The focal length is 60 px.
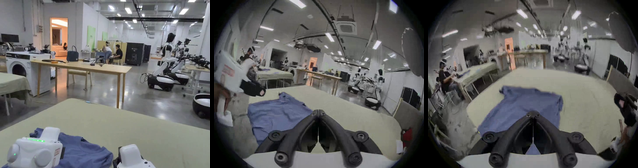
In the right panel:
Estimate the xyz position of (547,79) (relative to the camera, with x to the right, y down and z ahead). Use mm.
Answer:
(166, -53, 696)

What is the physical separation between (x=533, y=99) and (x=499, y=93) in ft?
1.060

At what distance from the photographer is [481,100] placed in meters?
0.433

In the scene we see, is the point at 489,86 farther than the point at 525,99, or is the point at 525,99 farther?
the point at 489,86

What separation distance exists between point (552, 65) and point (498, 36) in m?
6.949

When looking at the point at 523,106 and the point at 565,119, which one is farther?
the point at 523,106

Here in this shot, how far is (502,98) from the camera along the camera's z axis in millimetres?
469

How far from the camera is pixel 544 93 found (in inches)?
19.15

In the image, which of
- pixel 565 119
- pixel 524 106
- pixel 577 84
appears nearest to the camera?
pixel 565 119

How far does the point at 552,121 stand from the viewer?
0.298m

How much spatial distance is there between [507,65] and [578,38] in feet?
18.853

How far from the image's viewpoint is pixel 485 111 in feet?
1.130

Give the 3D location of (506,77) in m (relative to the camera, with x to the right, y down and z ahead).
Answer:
(-0.352, -0.088, 0.782)

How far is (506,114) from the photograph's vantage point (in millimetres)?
340

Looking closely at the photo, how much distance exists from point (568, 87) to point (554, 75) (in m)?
0.289

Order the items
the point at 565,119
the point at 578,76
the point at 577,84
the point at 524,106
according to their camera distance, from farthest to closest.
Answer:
1. the point at 578,76
2. the point at 577,84
3. the point at 524,106
4. the point at 565,119

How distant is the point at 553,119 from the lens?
1.003 ft

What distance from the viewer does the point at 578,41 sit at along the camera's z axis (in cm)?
336.9

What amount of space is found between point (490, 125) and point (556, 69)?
2420mm

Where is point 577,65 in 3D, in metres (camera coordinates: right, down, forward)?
(1.815, -0.766, 2.013)

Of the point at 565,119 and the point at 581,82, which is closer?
the point at 565,119

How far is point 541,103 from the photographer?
1.356ft

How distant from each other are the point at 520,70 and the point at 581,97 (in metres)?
0.873
